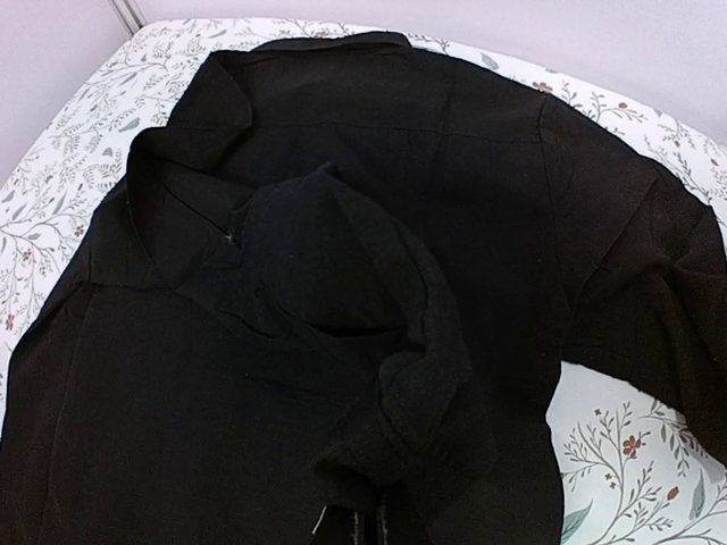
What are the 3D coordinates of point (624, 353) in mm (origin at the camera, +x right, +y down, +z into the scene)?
(155, 50, 193)

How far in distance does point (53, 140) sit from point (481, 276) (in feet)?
1.787

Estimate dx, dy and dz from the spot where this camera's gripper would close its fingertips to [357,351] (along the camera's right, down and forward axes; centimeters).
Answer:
(-0.6, -0.9, 11.3)

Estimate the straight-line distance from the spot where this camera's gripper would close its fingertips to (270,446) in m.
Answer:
0.128

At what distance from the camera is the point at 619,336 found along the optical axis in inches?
7.72

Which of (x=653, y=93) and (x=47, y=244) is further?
(x=47, y=244)

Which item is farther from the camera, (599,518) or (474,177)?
(474,177)

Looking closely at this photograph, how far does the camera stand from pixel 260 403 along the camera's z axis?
211mm

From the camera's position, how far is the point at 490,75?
0.960 feet

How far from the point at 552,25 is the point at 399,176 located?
0.222 m

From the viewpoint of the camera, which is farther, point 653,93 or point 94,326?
point 653,93

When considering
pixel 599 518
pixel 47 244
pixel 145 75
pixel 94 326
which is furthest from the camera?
pixel 145 75

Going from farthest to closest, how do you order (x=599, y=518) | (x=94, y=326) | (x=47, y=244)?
(x=47, y=244) > (x=94, y=326) > (x=599, y=518)

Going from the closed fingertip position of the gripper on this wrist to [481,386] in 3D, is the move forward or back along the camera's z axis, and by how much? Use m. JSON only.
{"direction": "forward", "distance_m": 0.103}

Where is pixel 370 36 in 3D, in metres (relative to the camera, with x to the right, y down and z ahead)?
(0.005, -0.222, 0.322)

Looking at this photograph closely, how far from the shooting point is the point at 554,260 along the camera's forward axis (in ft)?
0.713

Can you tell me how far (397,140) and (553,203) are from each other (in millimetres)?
120

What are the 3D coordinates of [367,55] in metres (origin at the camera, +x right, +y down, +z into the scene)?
(0.001, -0.197, 0.317)

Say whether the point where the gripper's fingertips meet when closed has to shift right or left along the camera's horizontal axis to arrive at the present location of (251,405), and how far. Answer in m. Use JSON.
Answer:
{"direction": "left", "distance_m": 0.068}

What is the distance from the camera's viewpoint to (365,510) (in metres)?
0.067

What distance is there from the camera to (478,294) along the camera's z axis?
0.217 meters

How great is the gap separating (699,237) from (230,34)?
52.4 cm

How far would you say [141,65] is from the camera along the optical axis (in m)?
0.412

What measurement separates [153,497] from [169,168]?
0.238 meters

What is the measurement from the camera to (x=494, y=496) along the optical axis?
167mm

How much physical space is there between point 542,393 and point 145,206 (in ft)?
0.965

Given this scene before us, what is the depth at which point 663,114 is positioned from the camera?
271 millimetres
